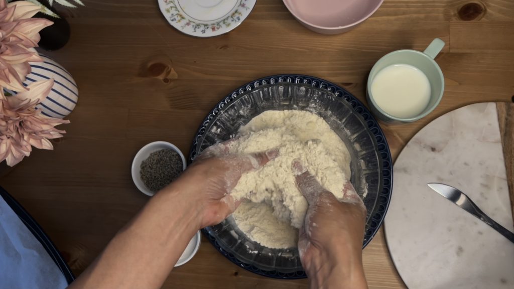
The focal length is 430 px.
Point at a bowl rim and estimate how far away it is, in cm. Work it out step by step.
Location: (354, 106)
Endpoints: (200, 126), (391, 178)
Size in pixels = √((391 − 200)² + (178 − 126)²) = 198 px
Real size ≈ 27.2 cm
Depth = focal length × real size / size in pixels = 430 × 27.2 / 198 = 59.1 cm
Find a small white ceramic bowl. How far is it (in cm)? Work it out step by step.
Location: (145, 156)
Endpoints: (133, 182), (167, 142)
Size in pixels = √((167 − 133)² + (182 − 142)²) = 52 px
Real size ≈ 7.6 cm
Depth = focal length × real size / size in pixels = 430 × 7.6 / 52 = 62.8 cm
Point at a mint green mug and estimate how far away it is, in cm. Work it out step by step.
Location: (421, 65)
Endpoints: (376, 116), (443, 42)
Size in pixels = √((443 − 376)² + (116 − 42)²) = 100 px
Real size ≈ 13.7 cm
Depth = focal length × real size / size in pixels = 430 × 13.7 / 100 = 58.9 cm
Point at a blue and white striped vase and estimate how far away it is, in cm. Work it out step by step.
Location: (58, 90)
Endpoints: (39, 54), (68, 114)
Size in pixels = √((68 − 39)² + (114 − 54)²) = 67 px
Real size ≈ 9.4 cm
Depth = focal length × real size / size in pixels = 430 × 9.4 / 67 = 60.3 cm
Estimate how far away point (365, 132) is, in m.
0.59
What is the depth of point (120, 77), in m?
0.68
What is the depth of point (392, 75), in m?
0.60
